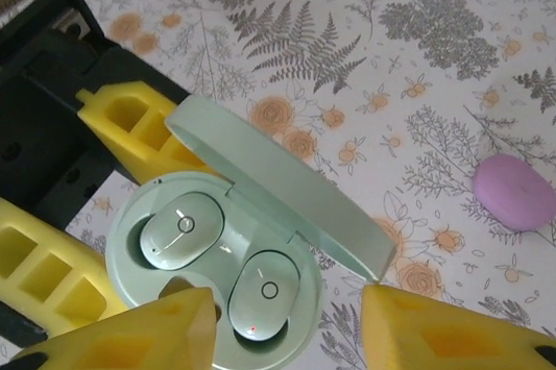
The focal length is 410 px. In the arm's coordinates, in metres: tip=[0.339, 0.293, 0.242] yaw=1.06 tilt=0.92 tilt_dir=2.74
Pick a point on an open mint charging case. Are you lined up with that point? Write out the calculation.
Open mint charging case: at (260, 177)
Going straight down, the gripper lands at: (292, 309)
Gap right in the picture ≈ -0.002 m
Gap up in the picture ≈ 0.023 m
Picture right, in the arm's axes = (cos(yaw), sin(yaw)) = (cos(1.06), sin(1.06)) = (0.489, 0.872)
Picture up, in the arm's axes = (-sin(yaw), cos(yaw)) = (-0.872, 0.489)
Move = gap right × picture right + gap up × picture up = -0.002 × (0.489, 0.872) + 0.023 × (-0.872, 0.489) = (-0.021, 0.010) m
Goal = tip + move = (0.339, 0.293) + (-0.021, 0.010) = (0.318, 0.303) m
Distance to move = √((-0.021)² + 0.010²) = 0.023 m
Lined up (within 0.02 m)? 0.023 ≥ 0.02, so no
